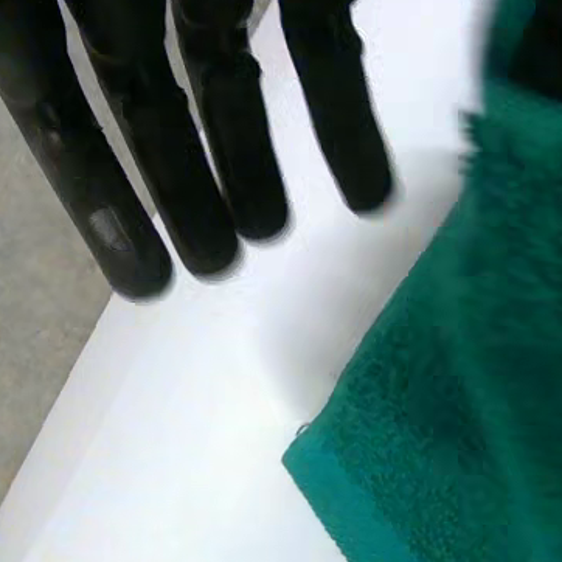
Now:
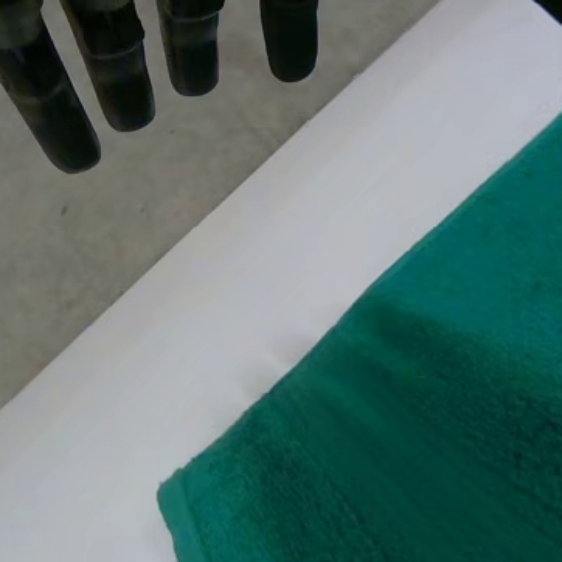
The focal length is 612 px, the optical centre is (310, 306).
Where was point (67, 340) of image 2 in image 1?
[100, 305]
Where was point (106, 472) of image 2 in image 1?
[191, 446]
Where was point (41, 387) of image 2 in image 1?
[88, 364]
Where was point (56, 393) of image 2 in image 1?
[106, 366]
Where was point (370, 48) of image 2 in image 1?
out of view
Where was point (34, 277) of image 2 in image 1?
[39, 246]
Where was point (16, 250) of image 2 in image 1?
[8, 222]
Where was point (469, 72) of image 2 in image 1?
out of view
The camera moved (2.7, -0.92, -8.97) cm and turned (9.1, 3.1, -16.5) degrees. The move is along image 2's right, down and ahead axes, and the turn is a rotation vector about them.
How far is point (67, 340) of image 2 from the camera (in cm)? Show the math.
Same point in image 1: (100, 305)
Lens distortion: small
Without the rotation = (100, 305) rotated by (-9.1, -3.1, 16.5) degrees = (57, 336)
Shift in x = 57 - 67 = -10 px
Pixels from centre = 57 - 310 = -253 px
Depth = (focal length · move right - pixels from centre · move ahead) / shift = (612 · 2.7 - (-253) · (-8.97)) / (-10) = (1652.4 - 2269.41) / (-10) = -617.01 / (-10) = 61.7 cm
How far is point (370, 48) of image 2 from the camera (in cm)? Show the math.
Same point in image 1: out of view, so can't triangulate
Depth by eye ≈ 70.0 cm
